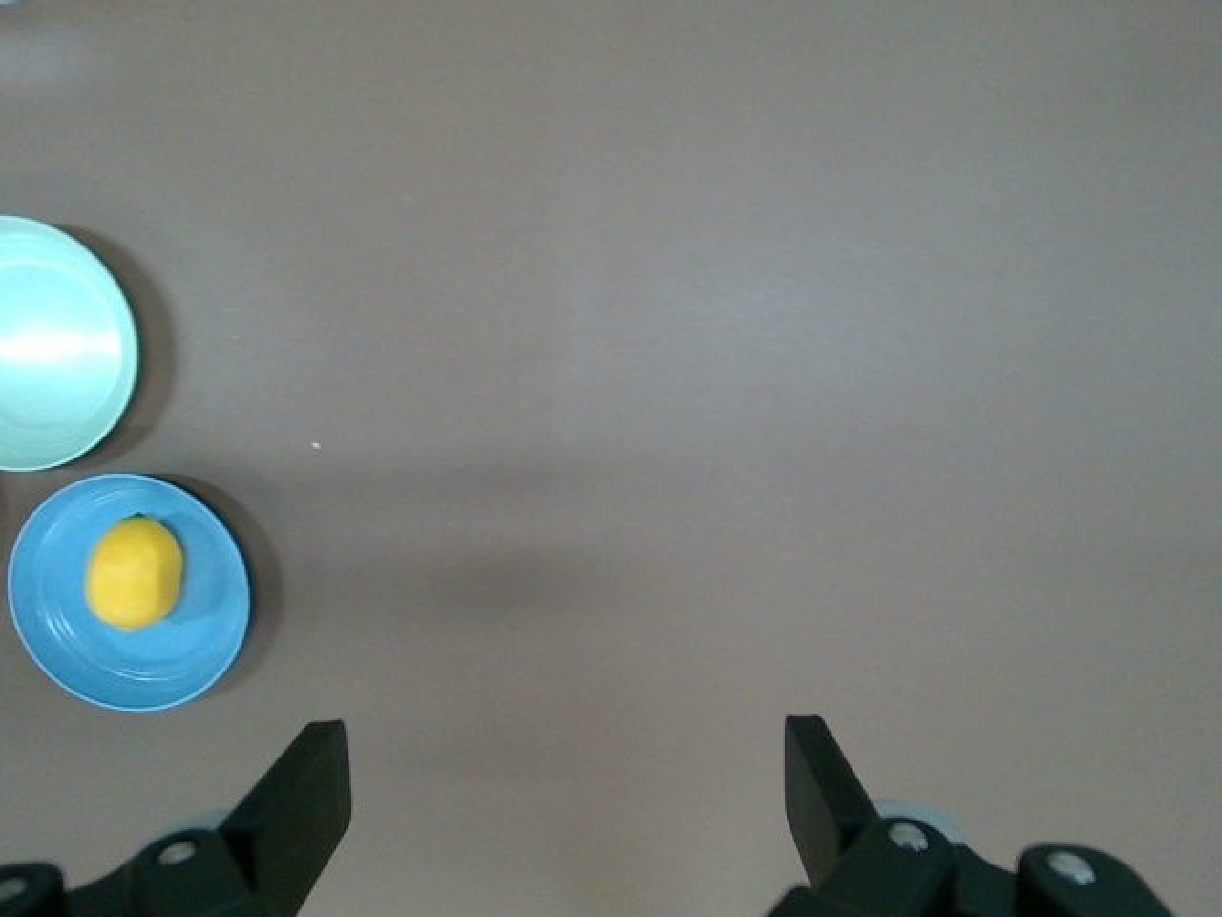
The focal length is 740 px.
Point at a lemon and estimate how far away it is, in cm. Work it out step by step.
Pixel: (136, 574)
Edges: (134, 516), (134, 629)
Apparent size = 629 - 516 = 113 px
Actual size ≈ 8.8 cm
Depth = focal length * actual size / apparent size = 740 * 8.8 / 113 = 57.6 cm
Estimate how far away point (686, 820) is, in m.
0.627
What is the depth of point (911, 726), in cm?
61.0
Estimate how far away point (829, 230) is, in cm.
57.0
